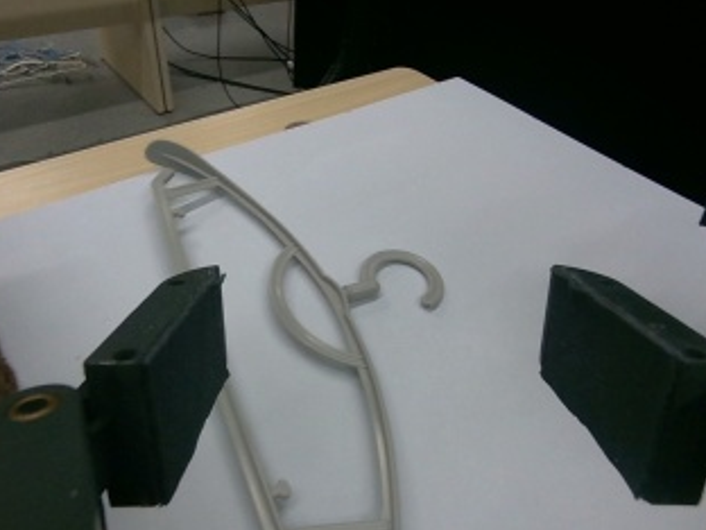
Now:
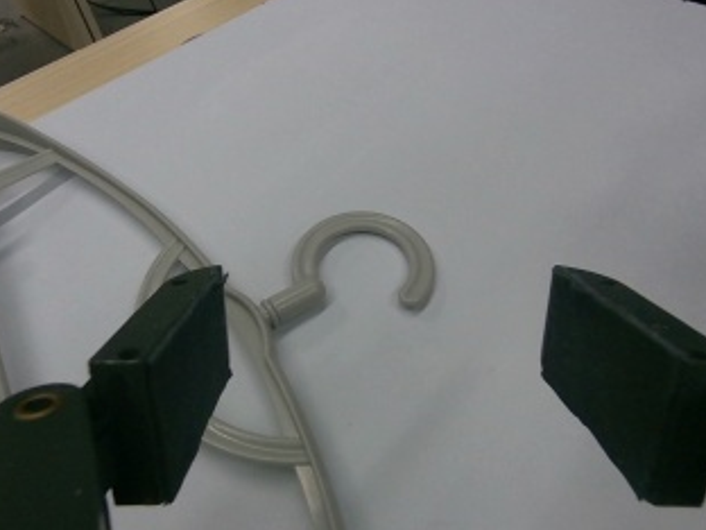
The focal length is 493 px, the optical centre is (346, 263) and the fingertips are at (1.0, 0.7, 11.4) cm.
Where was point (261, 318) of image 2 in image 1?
[344, 294]
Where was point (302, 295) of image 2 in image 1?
[366, 287]
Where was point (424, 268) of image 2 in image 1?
[437, 286]
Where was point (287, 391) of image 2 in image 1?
[356, 337]
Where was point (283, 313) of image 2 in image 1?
[354, 295]
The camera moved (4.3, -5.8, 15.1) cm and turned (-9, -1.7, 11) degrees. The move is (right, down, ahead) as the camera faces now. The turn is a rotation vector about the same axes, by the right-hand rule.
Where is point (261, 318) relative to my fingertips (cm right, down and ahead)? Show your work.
In image 1: (344, 294)
Lens distortion: small
With the camera's turn undone = (344, 294) rotated by (9, 1.7, -11) degrees = (357, 215)
Shift in y = 215 - 318 = -103 px
Pixels from centre = 215 - 263 = -48 px
Depth = (focal length * move down - pixels from centre * move ahead) / shift = (493 * (-5.8) - (-48) * 15.1) / (-103) = (-2859.4 - (-724.8)) / (-103) = -2134.6 / (-103) = 20.7 cm
Right of the camera = (x - centre x) * depth / focal length = (261 - 346) * 20.7 / 493 = -3.6 cm
Down from the camera = (y - centre y) * depth / focal length = (318 - 263) * 20.7 / 493 = 2.3 cm
From the fingertips = (right, down, depth) - fingertips = (-3.6, 2.3, 20.7) - (1.0, 0.7, 11.4) = (-4.6, 1.6, 9.3) cm
Between the fingers? no
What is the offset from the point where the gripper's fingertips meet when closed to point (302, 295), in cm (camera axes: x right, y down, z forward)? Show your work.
In image 1: (366, 287)
Lens distortion: small
With the camera's turn undone = (366, 287) rotated by (9, 1.7, -11) degrees = (378, 204)
Shift in y = 204 - 295 = -91 px
Pixels from centre = 204 - 263 = -59 px
Depth = (focal length * move down - pixels from centre * move ahead) / shift = (493 * (-5.8) - (-59) * 15.1) / (-91) = (-2859.4 - (-890.9)) / (-91) = -1968.5 / (-91) = 21.6 cm
Right of the camera = (x - centre x) * depth / focal length = (302 - 346) * 21.6 / 493 = -1.9 cm
Down from the camera = (y - centre y) * depth / focal length = (295 - 263) * 21.6 / 493 = 1.4 cm
From the fingertips = (right, down, depth) - fingertips = (-1.9, 1.4, 21.6) - (1.0, 0.7, 11.4) = (-2.9, 0.7, 10.2) cm
Between the fingers? no
